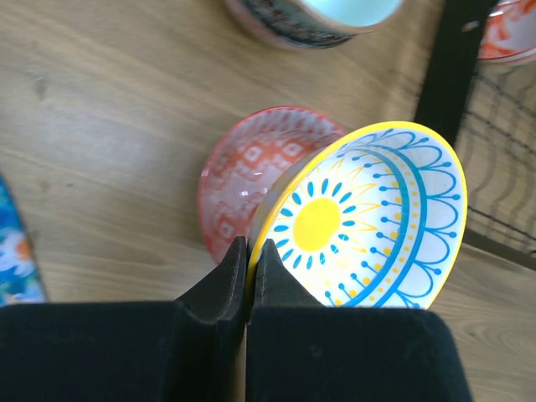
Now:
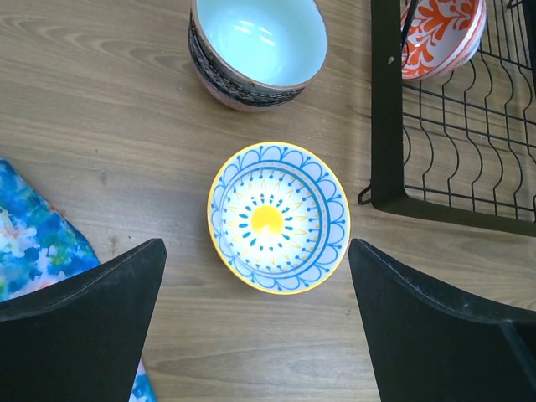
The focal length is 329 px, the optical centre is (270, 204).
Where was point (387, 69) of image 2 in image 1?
[459, 39]
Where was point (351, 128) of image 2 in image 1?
[385, 101]
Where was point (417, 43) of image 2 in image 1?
[495, 12]
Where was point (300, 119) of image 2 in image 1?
[331, 72]
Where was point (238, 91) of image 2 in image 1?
[270, 12]
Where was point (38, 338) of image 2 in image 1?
on the gripper
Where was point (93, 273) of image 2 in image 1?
on the gripper
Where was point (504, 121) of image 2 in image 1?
out of view
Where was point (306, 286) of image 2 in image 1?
hidden
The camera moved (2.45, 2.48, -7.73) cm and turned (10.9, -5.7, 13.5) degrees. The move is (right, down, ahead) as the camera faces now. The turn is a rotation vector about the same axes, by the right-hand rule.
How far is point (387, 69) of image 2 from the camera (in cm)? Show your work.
In image 1: (459, 39)
Lens distortion: small
Corrected for the turn = (459, 39) rotated by (-10.9, 5.7, -13.5) degrees = (450, 63)
Parallax in x = 450 − 387 = 63 px
Pixels from centre = 450 − 270 = 180 px
Depth = (focal length × move right − pixels from centre × move ahead) / parallax = (329 × 2.45 − 180 × (-7.73)) / 63 = (806.05 − (-1391.4)) / 63 = 2197.45 / 63 = 34.9 cm
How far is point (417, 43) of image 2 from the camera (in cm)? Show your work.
In image 1: (495, 12)
Lens distortion: small
Corrected for the turn = (495, 12) rotated by (-10.9, 5.7, -13.5) degrees = (476, 31)
Parallax in x = 476 − 417 = 59 px
Pixels from centre = 476 − 270 = 206 px
Depth = (focal length × move right − pixels from centre × move ahead) / parallax = (329 × 2.45 − 206 × (-7.73)) / 59 = (806.05 − (-1592.38)) / 59 = 2398.43 / 59 = 40.7 cm
